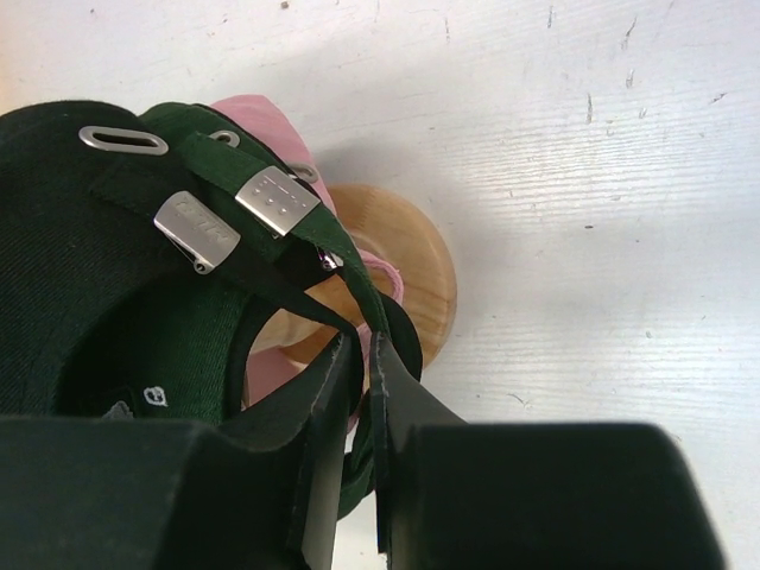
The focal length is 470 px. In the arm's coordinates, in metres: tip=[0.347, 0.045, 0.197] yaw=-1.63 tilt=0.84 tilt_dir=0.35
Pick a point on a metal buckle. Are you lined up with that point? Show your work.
Metal buckle: at (194, 228)
Where the gripper would land if lowered straight down: (481, 285)
Error right in the image ≈ -0.040 m
Error up in the image ≈ 0.037 m
Image right, in the arm's axes = (cos(yaw), sin(yaw)) = (cos(-1.63), sin(-1.63)) = (-0.059, -0.998)
Image up, in the arm's axes = (-sin(yaw), cos(yaw)) = (0.998, -0.059)
Move = error right * image right + error up * image up = -0.040 * (-0.059, -0.998) + 0.037 * (0.998, -0.059) = (0.039, 0.038) m
Target = tip + move = (0.347, 0.045) + (0.039, 0.038) = (0.386, 0.083) m
Distance to move = sqrt(0.039^2 + 0.038^2) = 0.054 m
Lined up (within 0.02 m)? 0.054 >= 0.02, so no
